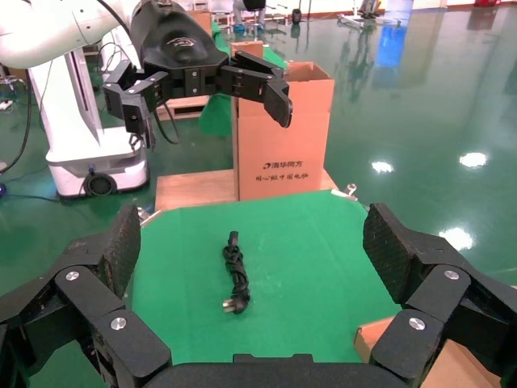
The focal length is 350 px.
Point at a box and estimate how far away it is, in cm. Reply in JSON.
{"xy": [278, 153], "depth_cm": 156.9}
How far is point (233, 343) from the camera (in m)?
0.614
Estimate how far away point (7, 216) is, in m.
2.117
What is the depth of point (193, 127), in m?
2.982
